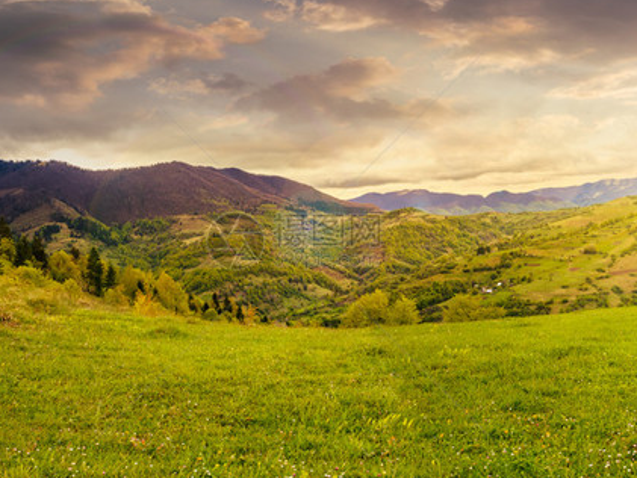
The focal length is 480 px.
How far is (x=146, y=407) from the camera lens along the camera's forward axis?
1217cm

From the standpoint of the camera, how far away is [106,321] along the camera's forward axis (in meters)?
26.2

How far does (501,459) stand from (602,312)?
143ft

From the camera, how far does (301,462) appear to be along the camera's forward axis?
905cm

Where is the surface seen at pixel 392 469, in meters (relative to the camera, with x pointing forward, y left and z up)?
(8.51, -1.26, -4.05)

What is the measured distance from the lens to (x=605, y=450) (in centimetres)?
965

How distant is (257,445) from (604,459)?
6639 mm

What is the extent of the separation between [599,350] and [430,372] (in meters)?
8.04

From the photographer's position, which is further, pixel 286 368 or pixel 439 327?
pixel 439 327

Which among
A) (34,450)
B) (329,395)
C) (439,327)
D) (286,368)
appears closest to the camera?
(34,450)

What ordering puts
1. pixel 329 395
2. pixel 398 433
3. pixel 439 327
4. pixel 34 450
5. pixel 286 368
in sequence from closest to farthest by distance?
1. pixel 34 450
2. pixel 398 433
3. pixel 329 395
4. pixel 286 368
5. pixel 439 327

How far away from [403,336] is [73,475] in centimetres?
2348

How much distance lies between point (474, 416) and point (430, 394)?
2.35 m

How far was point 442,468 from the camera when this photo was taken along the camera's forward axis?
876cm

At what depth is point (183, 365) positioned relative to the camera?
1677cm

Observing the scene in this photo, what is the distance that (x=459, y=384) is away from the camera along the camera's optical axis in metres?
15.6

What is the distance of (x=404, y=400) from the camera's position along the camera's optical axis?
1365 centimetres

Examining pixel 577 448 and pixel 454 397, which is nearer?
pixel 577 448

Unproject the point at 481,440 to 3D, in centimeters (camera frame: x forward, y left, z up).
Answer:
(1042, -341, -430)

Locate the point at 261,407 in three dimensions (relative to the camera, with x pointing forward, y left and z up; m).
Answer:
(12.51, 1.55, -4.42)

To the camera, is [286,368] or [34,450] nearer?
[34,450]

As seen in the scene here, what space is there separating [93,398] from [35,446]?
138 inches

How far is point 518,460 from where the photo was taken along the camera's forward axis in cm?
912
